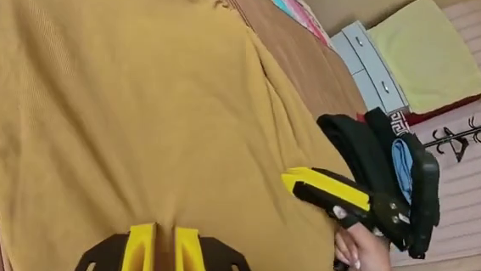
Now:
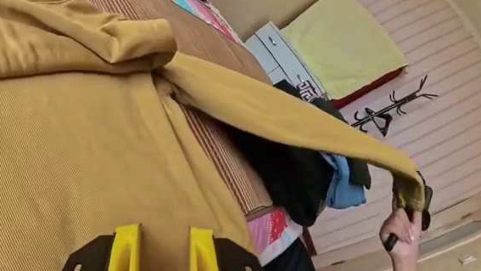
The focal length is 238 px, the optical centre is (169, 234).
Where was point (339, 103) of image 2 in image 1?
[419, 117]
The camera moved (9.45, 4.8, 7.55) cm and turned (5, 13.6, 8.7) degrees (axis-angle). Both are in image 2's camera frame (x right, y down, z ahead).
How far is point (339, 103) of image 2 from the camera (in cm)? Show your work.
In image 1: (419, 117)
Lens distortion: too large to triangulate
Estimated depth ≈ 193.1 cm
